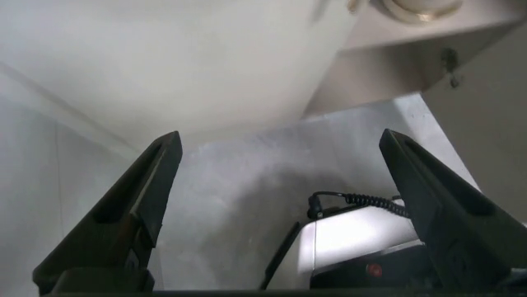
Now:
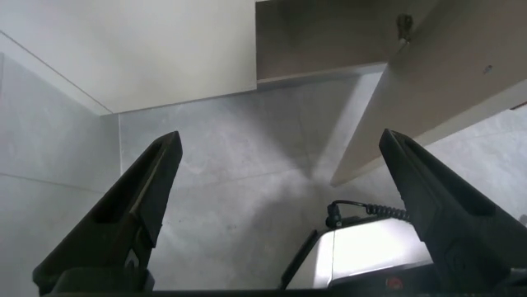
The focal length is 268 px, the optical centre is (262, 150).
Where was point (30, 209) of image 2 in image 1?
out of view
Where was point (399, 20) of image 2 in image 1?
[443, 54]
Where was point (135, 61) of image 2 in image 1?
[188, 117]
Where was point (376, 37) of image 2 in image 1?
[410, 65]
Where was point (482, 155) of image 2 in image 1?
hidden
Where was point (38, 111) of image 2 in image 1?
[85, 182]
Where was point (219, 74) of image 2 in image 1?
[267, 118]
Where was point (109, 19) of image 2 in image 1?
[178, 87]
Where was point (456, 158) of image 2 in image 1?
hidden
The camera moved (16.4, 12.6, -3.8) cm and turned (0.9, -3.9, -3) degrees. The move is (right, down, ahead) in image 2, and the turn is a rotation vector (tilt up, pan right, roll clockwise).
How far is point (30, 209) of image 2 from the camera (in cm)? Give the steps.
In image 1: out of view, so can't triangulate
Estimated depth ≈ 47.8 cm
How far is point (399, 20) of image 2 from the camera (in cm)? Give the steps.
In image 1: (443, 54)
Lens distortion: small
With the camera's turn undone = (443, 54) rotated by (-0.9, 3.9, 3) degrees = (475, 64)
Disparity in x = 475 − 399 = 76 px
Pixels from centre = 475 − 262 = 213 px
Depth = (focal length × move right − pixels from centre × move ahead) / disparity = (268 × 16.4 − 213 × (-3.8)) / 76 = (4395.2 − (-809.4)) / 76 = 5204.6 / 76 = 68.5 cm
